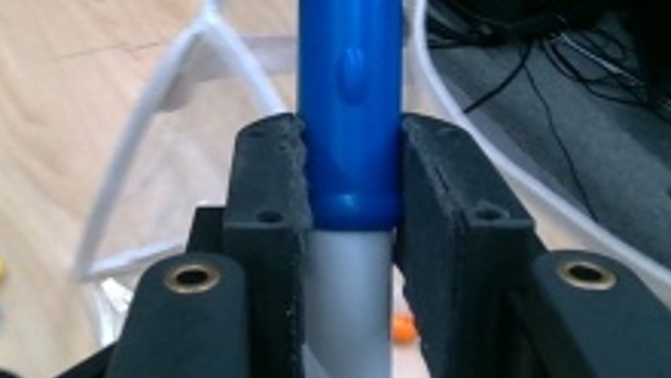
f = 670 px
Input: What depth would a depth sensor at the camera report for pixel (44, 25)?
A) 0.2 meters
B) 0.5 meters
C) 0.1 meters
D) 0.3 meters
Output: B
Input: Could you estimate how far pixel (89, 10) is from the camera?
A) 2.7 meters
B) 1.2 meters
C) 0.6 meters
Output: C
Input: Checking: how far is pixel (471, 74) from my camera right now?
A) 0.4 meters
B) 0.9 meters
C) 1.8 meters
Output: C
